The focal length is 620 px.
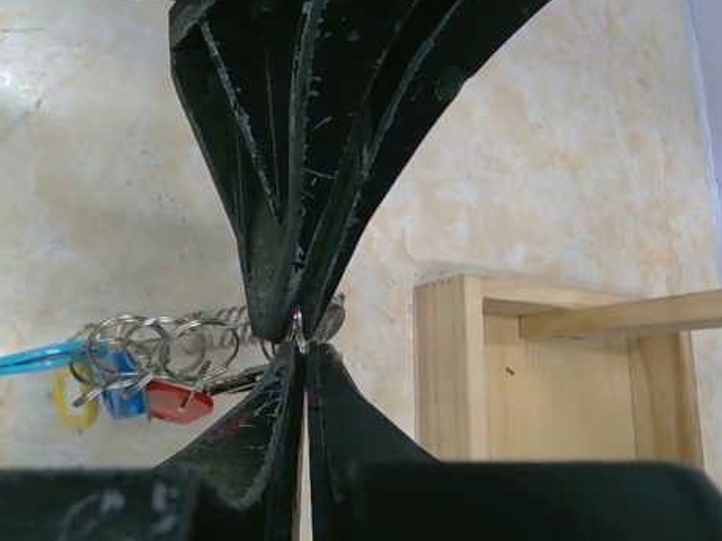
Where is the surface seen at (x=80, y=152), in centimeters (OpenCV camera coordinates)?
(-15.0, -6.3, 31.9)

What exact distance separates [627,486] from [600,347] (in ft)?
1.669

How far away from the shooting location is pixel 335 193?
13.5cm

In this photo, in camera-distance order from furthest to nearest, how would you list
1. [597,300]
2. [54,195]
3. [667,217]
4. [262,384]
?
1. [667,217]
2. [597,300]
3. [54,195]
4. [262,384]

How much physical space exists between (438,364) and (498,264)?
0.381 feet

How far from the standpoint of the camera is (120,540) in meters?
0.031

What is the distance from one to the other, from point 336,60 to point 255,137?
0.123ft

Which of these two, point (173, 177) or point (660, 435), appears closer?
point (173, 177)

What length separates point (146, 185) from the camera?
1.100 ft

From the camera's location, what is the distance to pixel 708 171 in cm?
66.2

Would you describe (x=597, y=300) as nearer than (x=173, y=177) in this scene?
No

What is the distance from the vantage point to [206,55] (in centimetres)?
15.2

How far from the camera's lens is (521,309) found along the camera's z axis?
1.407ft

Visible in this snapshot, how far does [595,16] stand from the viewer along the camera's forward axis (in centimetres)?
60.3

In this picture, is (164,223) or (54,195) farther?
(164,223)

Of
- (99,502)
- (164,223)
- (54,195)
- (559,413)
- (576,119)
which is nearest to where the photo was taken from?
(99,502)

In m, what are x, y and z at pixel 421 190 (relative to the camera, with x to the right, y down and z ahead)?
(0.043, -0.057, 0.443)

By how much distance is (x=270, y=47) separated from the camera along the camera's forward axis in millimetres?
136

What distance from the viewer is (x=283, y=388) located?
0.109 m

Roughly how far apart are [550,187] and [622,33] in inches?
8.70

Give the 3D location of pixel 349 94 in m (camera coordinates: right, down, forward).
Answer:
(-0.002, -0.033, 0.117)

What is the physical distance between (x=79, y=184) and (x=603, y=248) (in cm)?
42.6

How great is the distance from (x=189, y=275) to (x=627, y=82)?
0.485 meters
